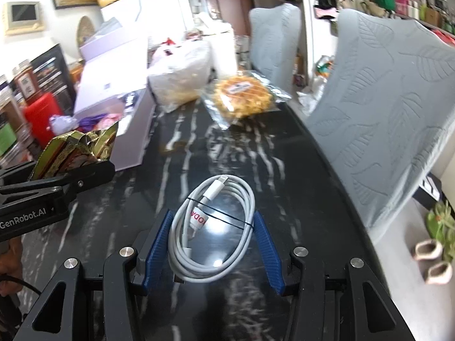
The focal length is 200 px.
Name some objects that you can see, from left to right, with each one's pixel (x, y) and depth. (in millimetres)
- white plastic bag: [59, 125], 330 mm
- white cardboard box: [115, 68], 454 mm
- white plastic bag: [177, 78], 369 mm
- packaged yellow snack: [228, 100], 293 mm
- gray covered chair: [275, 32], 569 mm
- white plastic bag: [308, 102], 1622 mm

